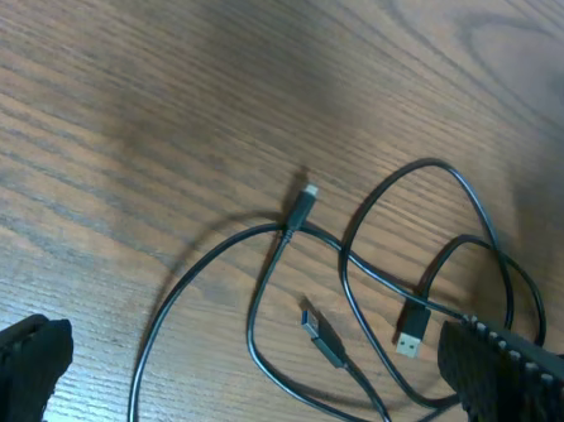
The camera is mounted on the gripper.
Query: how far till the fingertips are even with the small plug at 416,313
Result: 0.143 meters along the approach axis.
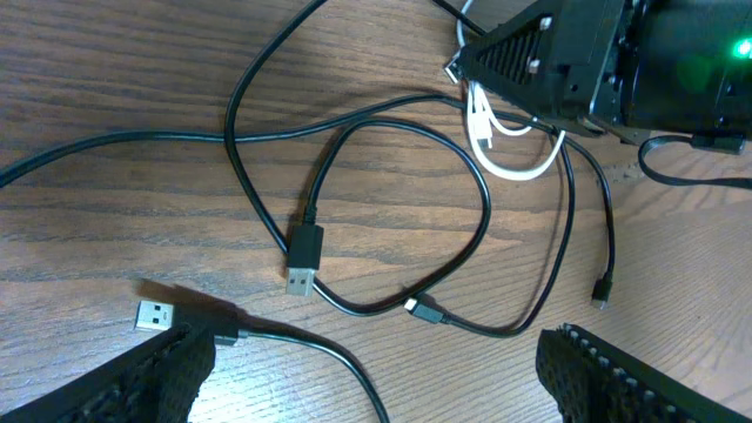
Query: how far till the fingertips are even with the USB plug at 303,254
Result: 0.085 meters along the approach axis.
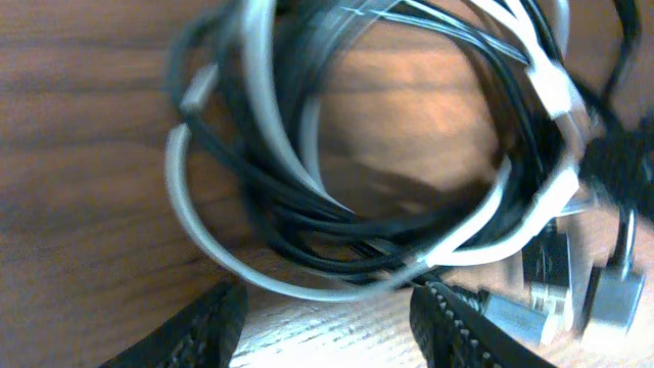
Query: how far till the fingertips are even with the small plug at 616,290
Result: 0.020 meters along the approach axis.
